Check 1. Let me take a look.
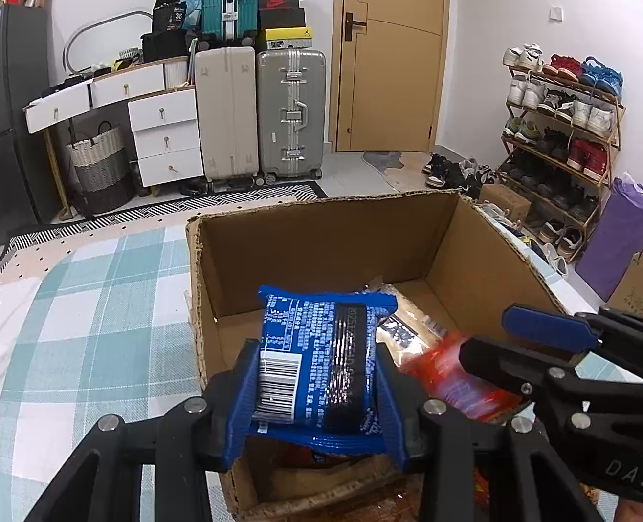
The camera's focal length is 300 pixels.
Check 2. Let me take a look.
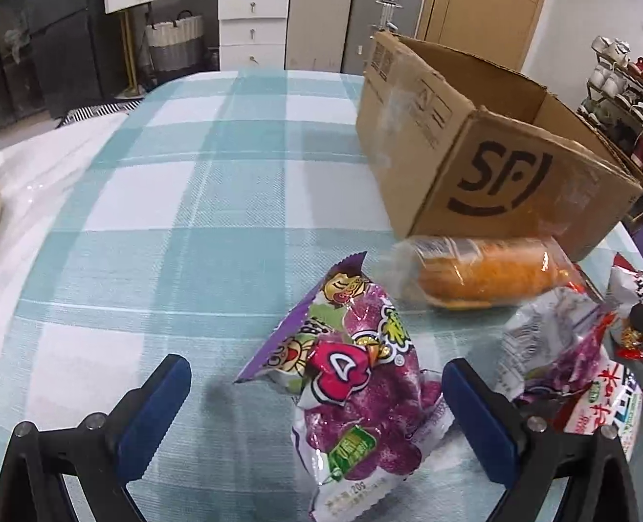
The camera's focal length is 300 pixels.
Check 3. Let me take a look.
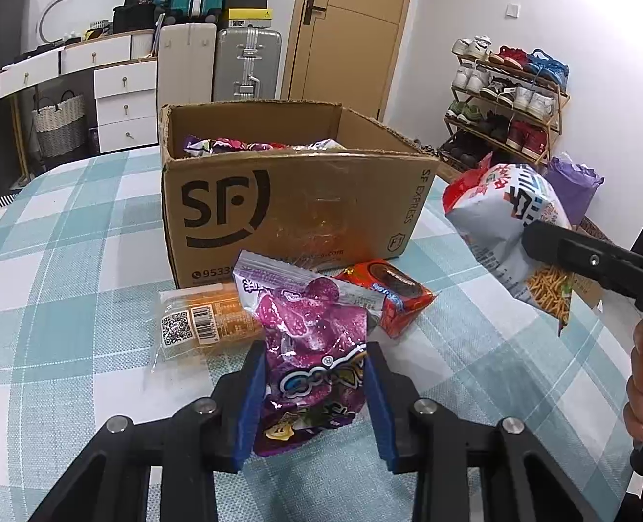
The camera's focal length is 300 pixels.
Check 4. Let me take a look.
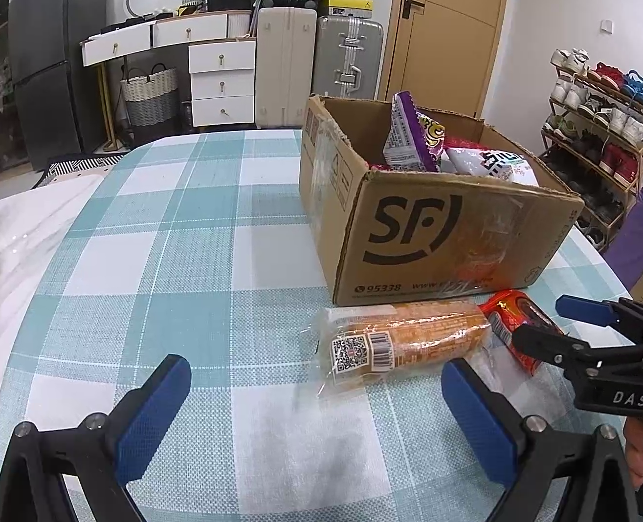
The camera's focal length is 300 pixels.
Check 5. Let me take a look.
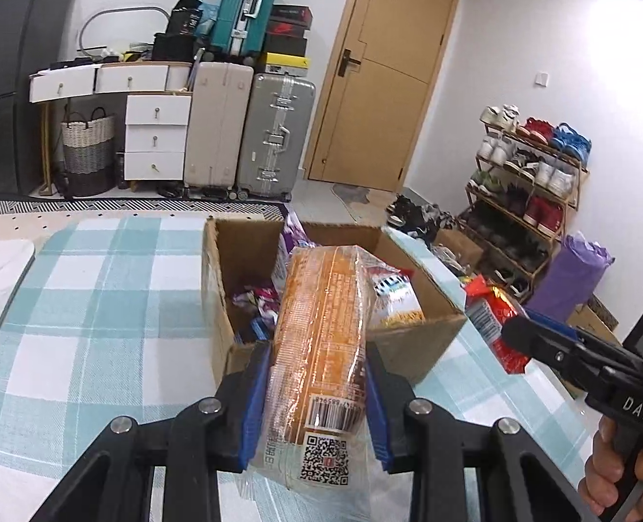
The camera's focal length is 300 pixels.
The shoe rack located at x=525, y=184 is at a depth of 182.4 cm.
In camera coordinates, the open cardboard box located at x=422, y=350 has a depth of 28.9 cm.
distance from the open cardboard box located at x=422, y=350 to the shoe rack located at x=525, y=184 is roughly 219.2 cm
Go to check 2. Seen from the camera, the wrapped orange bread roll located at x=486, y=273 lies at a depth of 16.3 cm.
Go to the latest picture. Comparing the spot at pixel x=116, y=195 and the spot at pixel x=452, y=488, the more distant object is the spot at pixel x=116, y=195.
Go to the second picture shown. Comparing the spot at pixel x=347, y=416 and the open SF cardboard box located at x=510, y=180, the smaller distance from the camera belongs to the spot at pixel x=347, y=416.
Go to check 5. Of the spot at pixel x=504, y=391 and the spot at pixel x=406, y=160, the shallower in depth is the spot at pixel x=504, y=391.
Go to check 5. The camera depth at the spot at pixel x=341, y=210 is 245.1 cm.
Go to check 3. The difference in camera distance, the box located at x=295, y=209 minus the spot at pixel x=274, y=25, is -174.9 cm.
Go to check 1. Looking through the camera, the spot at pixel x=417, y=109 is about 272.7 cm away.
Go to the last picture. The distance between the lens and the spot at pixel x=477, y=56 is 227.2 cm.
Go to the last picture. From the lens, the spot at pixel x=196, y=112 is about 165.4 cm away.
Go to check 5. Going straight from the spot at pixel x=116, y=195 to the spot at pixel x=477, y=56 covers 352.2 cm.
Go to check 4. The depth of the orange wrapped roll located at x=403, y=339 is 19.4 cm.
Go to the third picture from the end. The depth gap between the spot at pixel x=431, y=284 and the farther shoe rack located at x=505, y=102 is 120.6 cm.
